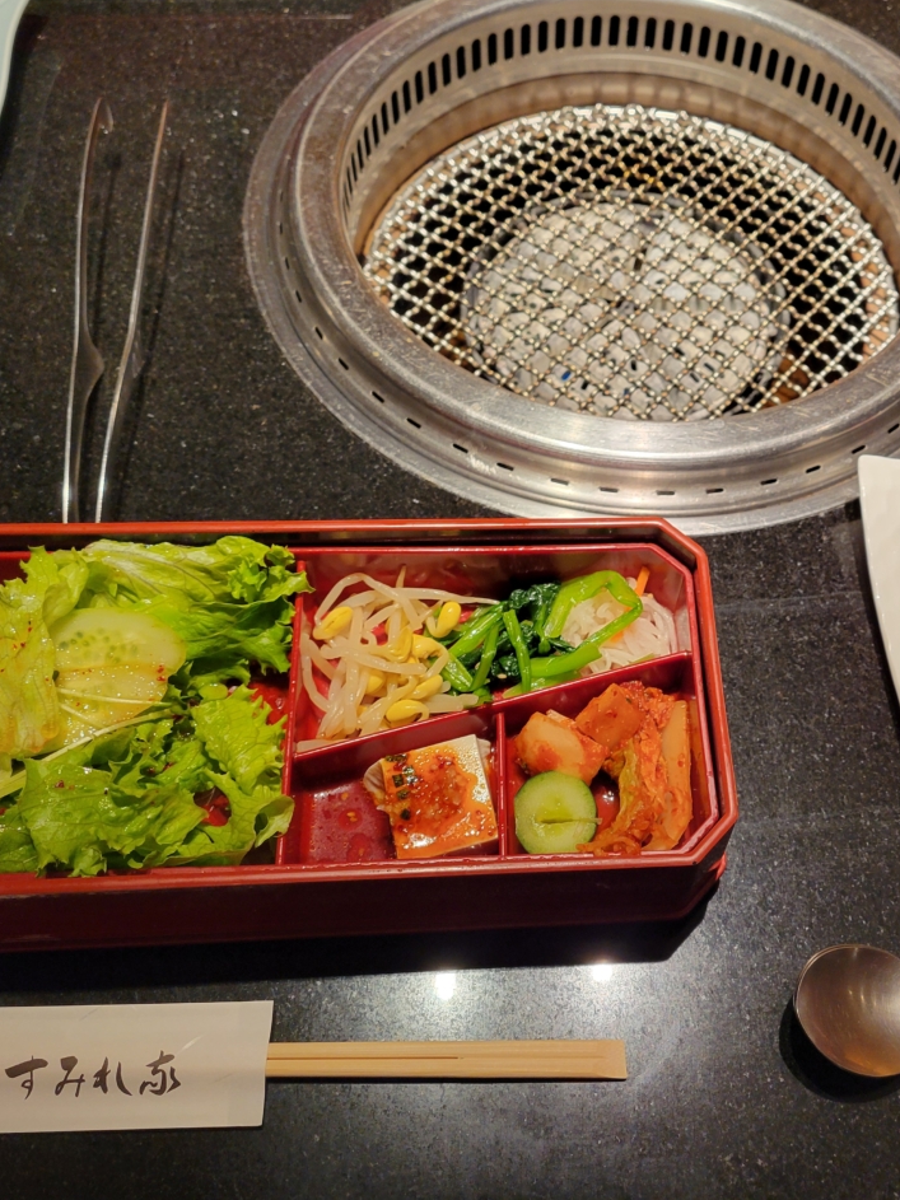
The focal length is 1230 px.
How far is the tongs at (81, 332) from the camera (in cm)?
49.9
